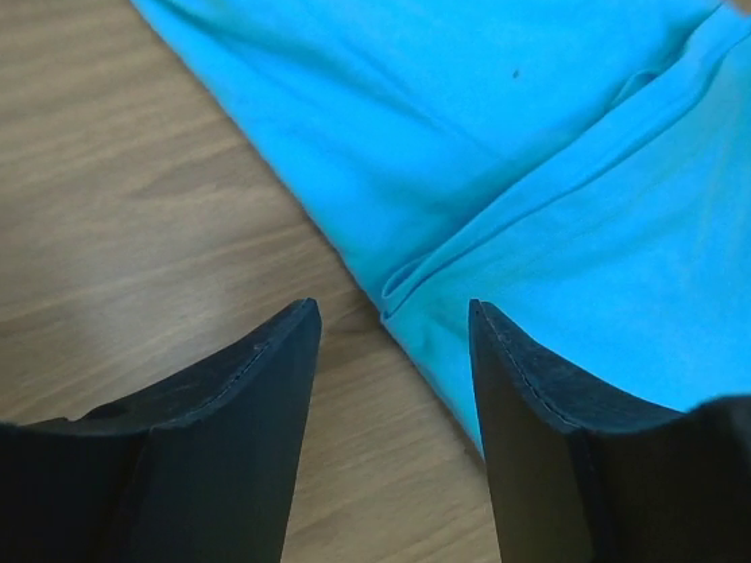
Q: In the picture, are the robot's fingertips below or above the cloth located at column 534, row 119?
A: below
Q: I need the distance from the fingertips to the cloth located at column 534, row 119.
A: 11cm
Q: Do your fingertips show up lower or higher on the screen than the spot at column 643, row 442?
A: higher
